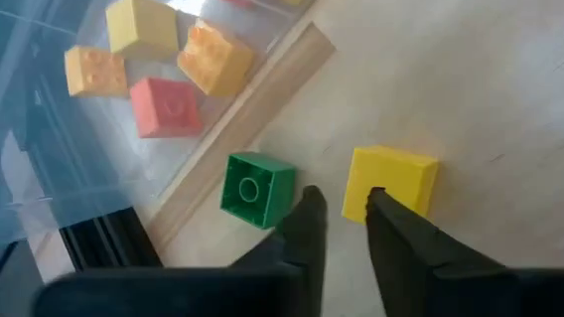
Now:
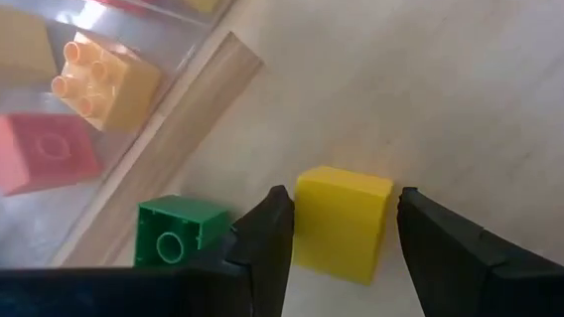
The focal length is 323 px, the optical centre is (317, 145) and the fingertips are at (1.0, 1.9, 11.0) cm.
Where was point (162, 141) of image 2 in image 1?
[250, 108]
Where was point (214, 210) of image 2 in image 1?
[285, 165]
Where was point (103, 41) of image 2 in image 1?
[216, 26]
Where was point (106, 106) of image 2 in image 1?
[212, 77]
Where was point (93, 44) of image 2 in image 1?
[209, 28]
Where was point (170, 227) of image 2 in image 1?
[250, 174]
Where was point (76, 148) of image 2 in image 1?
[188, 108]
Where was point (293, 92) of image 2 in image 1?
[357, 74]
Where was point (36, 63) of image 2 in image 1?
[165, 42]
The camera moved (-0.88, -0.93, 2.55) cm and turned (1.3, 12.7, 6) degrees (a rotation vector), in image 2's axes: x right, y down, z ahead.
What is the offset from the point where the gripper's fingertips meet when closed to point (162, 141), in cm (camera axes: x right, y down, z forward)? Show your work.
Same point in image 1: (250, 108)
Lens distortion: small
Corrected for the turn = (250, 108) rotated by (-1.3, -12.7, -6) degrees = (167, 125)
Disparity in y = 125 − 141 = -16 px
Pixels from centre = 125 − 145 = -20 px
Depth = (focal length × move down − pixels from centre × move ahead) ÷ disparity = (323 × (-0.93) − (-20) × 2.55) ÷ (-16) = (-300.39 − (-51)) ÷ (-16) = -249.39 ÷ (-16) = 15.6 cm
Right of the camera = (x − centre x) × depth ÷ focal length = (162 − 317) × 15.6 ÷ 323 = -7.5 cm
Down from the camera = (y − centre y) × depth ÷ focal length = (141 − 145) × 15.6 ÷ 323 = -0.2 cm
Offset = (right, down, depth) − fingertips = (-7.5, -0.2, 15.6) − (1.0, 1.9, 11.0) = (-8.5, -2.1, 4.6) cm
Between the fingers? no
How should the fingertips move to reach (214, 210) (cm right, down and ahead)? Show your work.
Same point in image 1: (285, 165)
Lens distortion: small
Corrected for the turn = (285, 165) rotated by (-1.3, -12.7, -6) degrees = (213, 181)
Disparity in y = 181 − 210 = -29 px
Pixels from centre = 181 − 145 = 36 px
Depth = (focal length × move down − pixels from centre × move ahead) ÷ disparity = (323 × (-0.93) − 36 × 2.55) ÷ (-29) = (-300.39 − 91.8) ÷ (-29) = -392.19 ÷ (-29) = 13.5 cm
Right of the camera = (x − centre x) × depth ÷ focal length = (214 − 317) × 13.5 ÷ 323 = -4.3 cm
Down from the camera = (y − centre y) × depth ÷ focal length = (210 − 145) × 13.5 ÷ 323 = 2.7 cm
Offset = (right, down, depth) − fingertips = (-4.3, 2.7, 13.5) − (1.0, 1.9, 11.0) = (-5.3, 0.8, 2.5) cm
Between the fingers? no
